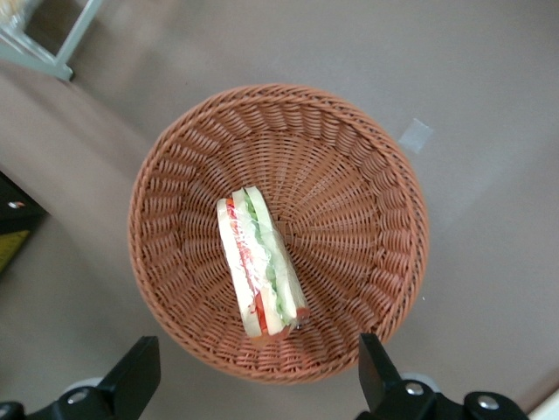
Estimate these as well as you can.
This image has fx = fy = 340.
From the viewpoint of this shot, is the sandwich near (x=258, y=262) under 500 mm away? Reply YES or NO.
YES
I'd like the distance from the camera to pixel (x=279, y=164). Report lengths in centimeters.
Depth: 35.8 cm.
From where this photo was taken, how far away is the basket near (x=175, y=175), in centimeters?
Approximately 35.2 cm.
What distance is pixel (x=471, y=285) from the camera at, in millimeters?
Roughly 368 mm.
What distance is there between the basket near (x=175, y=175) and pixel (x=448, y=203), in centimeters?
About 28.9 cm.
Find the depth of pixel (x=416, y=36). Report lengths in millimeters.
Around 341 mm.
